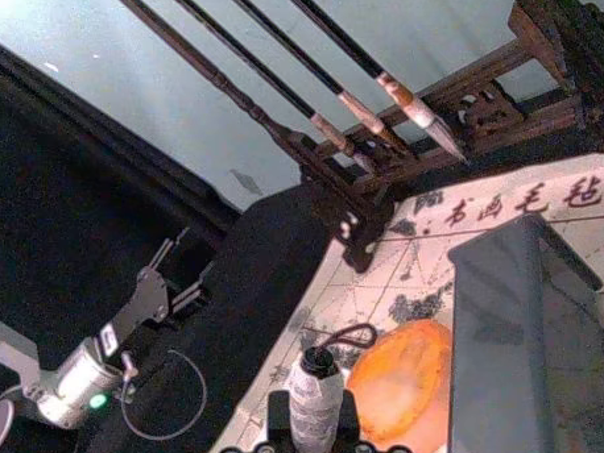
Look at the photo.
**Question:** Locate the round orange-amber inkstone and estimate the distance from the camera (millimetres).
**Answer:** column 408, row 378, 304 millimeters

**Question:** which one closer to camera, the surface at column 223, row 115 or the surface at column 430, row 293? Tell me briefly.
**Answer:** The surface at column 430, row 293 is closest.

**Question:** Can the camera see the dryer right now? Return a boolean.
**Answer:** False

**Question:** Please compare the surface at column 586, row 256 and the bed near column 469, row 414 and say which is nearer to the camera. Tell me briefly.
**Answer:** I can't see the bed here.

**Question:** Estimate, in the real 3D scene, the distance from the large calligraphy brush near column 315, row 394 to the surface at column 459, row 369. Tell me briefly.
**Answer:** They're about 93 millimeters apart.

